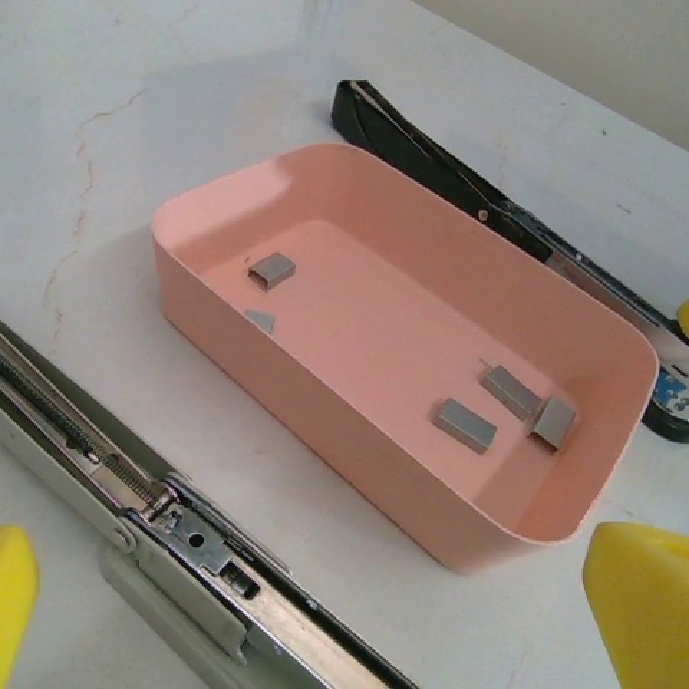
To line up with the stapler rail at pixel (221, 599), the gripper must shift left.
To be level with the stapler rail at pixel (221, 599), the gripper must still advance 3.1 cm.
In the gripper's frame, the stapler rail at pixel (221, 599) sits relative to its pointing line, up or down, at 4.8 cm down.
